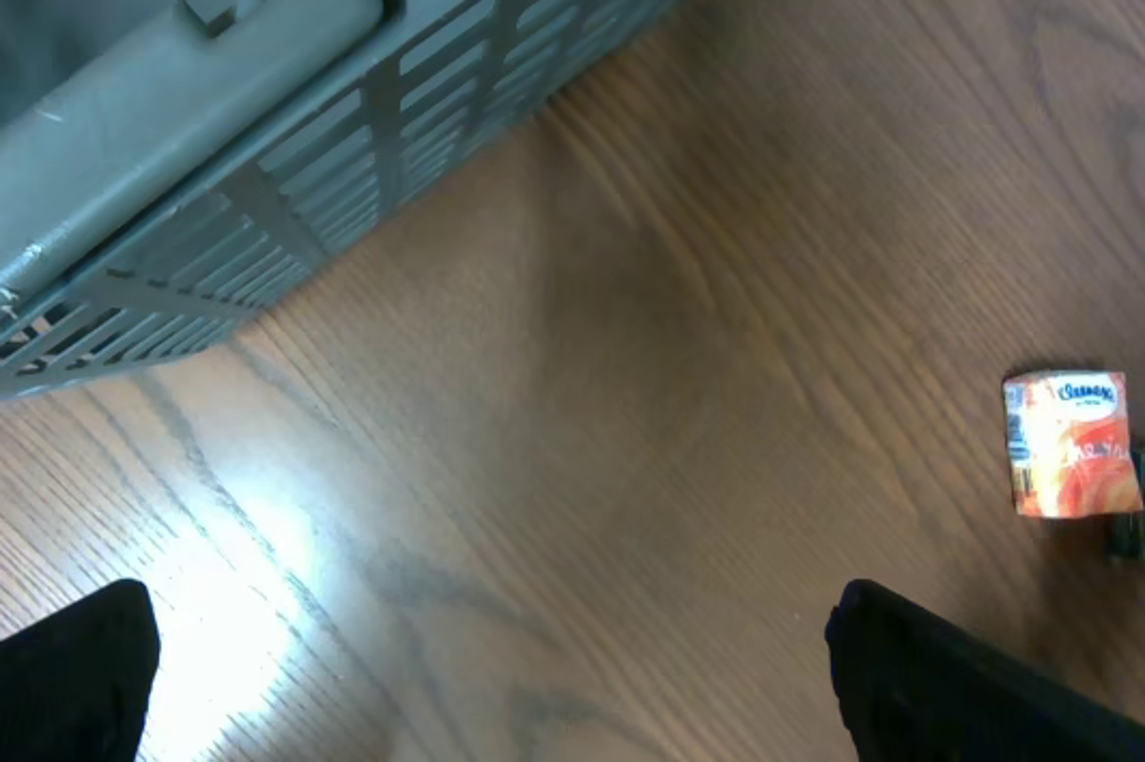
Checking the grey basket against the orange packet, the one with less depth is the grey basket.
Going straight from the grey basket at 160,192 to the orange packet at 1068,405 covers 42.8 cm.
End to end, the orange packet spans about 7.3 cm.
